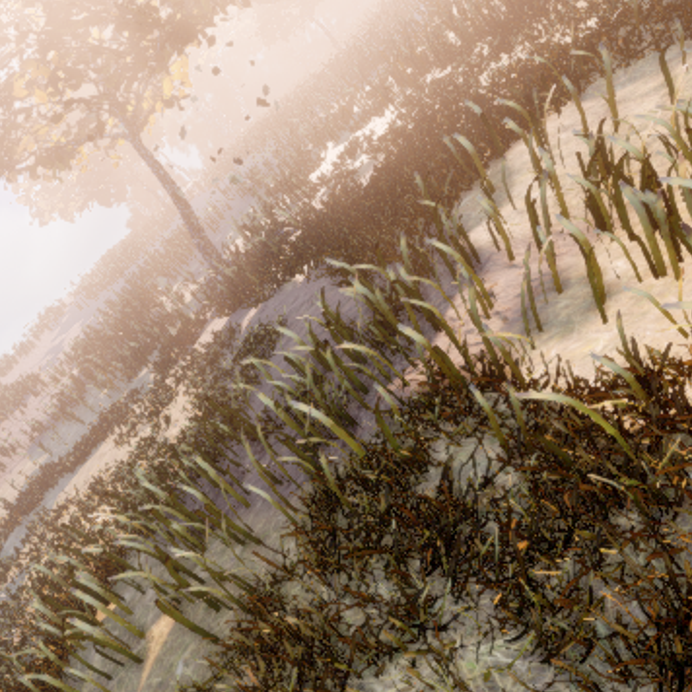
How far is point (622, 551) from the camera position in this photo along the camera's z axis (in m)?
3.67

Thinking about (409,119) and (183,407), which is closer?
(183,407)

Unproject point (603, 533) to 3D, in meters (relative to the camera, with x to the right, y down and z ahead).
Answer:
(1.73, 1.30, 4.25)

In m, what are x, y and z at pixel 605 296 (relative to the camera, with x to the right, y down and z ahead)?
(2.50, -0.41, 6.51)

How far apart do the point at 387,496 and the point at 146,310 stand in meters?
24.2

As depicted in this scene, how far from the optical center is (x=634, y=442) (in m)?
4.26

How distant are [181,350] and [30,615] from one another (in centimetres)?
968

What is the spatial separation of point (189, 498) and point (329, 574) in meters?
5.27

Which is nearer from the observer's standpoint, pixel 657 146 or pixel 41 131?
pixel 657 146

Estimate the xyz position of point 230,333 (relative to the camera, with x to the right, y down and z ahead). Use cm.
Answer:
(-309, -21, 1637)

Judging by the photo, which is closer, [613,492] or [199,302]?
[613,492]

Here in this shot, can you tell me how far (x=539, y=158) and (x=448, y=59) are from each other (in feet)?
38.6

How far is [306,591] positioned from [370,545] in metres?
0.72

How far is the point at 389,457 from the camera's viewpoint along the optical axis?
5821 mm

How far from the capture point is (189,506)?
9.68 m

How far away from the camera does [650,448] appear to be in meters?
4.45

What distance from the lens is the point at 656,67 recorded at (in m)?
10.6

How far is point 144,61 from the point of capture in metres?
19.2

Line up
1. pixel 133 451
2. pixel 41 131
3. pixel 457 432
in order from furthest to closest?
pixel 41 131 → pixel 133 451 → pixel 457 432

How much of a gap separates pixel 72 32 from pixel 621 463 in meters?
18.1

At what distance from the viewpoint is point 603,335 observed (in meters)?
6.10

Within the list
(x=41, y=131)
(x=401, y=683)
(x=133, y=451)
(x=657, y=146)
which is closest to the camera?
(x=401, y=683)

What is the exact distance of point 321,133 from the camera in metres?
29.9
